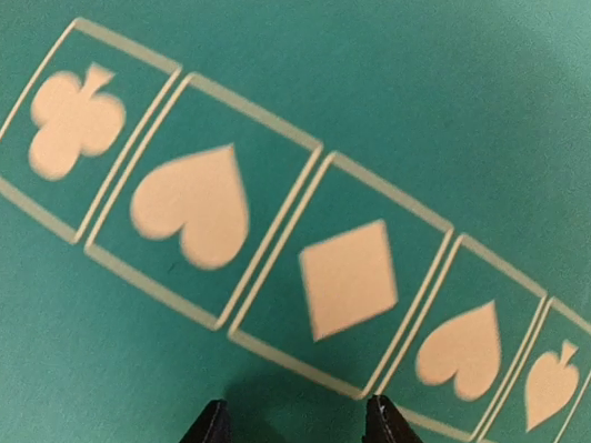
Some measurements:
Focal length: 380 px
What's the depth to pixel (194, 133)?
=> Roughly 9.8 centimeters.
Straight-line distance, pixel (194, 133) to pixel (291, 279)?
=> Roughly 4.6 centimeters.
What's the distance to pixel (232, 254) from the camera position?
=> 9.7 centimeters or so.
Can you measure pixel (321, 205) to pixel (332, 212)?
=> About 0.3 centimeters.
